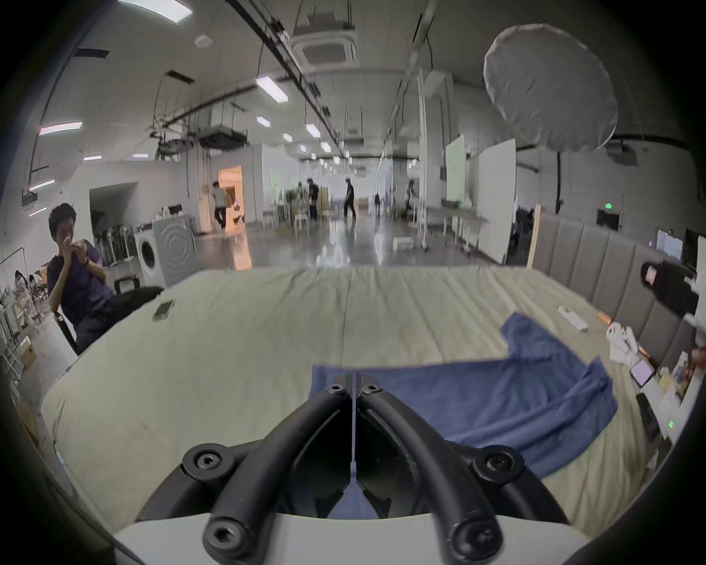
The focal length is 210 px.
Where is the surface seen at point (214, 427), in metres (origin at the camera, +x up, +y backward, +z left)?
(-0.237, -0.241, 0.229)

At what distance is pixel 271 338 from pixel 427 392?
0.372 m

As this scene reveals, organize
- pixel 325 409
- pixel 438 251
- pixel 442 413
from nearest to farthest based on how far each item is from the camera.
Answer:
pixel 325 409 → pixel 442 413 → pixel 438 251

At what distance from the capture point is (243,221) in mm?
6392

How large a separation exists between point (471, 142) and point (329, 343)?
723.2cm

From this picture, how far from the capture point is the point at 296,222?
456.3cm

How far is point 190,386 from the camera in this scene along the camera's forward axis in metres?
0.310

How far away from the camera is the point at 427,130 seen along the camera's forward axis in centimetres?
454.5

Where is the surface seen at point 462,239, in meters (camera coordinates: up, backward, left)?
(0.908, -3.878, -2.247)

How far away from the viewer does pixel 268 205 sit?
6271 millimetres

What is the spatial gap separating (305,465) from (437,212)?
3567 mm

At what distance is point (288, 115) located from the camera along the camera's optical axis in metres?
5.278

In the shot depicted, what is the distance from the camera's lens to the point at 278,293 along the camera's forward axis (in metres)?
0.728

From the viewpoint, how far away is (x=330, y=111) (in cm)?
566.9

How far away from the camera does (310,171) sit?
21.650ft

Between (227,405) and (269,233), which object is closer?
(227,405)

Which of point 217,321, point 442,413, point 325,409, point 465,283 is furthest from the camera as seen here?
point 465,283

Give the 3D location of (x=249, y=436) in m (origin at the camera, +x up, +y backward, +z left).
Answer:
(-0.236, -0.240, 0.160)

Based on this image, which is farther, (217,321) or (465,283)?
(465,283)

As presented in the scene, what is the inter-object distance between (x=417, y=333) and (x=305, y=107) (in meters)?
7.470

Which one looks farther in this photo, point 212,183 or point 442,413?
point 212,183

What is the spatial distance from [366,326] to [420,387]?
229 mm

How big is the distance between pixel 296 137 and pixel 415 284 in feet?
25.740
